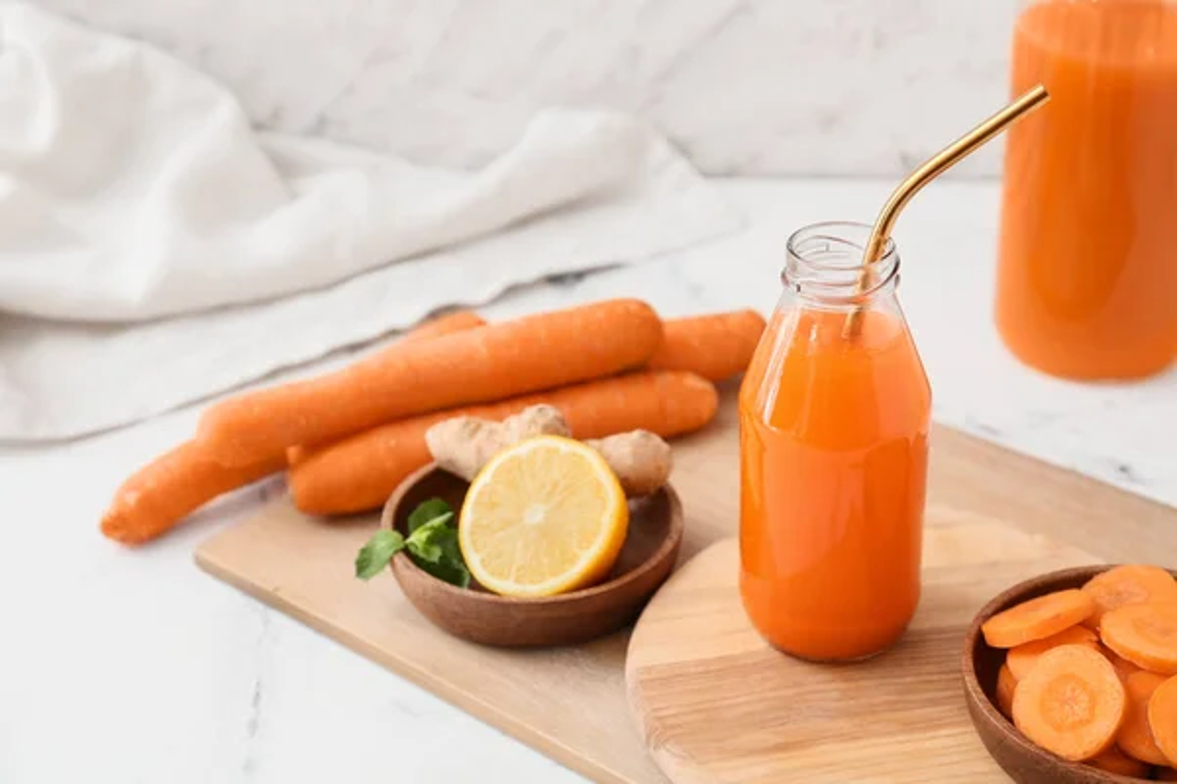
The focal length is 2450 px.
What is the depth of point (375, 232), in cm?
114.7
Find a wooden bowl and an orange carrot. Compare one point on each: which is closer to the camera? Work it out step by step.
Wooden bowl: at (550, 610), depth ≈ 85.7 cm
Orange carrot: at (434, 379), depth ≈ 98.0 cm
Comparison: 85.7 < 98.0
Closer to the camera: wooden bowl
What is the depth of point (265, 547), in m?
0.941
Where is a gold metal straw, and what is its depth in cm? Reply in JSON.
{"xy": [928, 177], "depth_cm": 77.3}
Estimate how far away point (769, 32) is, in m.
1.176
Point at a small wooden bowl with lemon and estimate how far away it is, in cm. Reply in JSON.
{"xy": [542, 545], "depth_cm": 86.7}
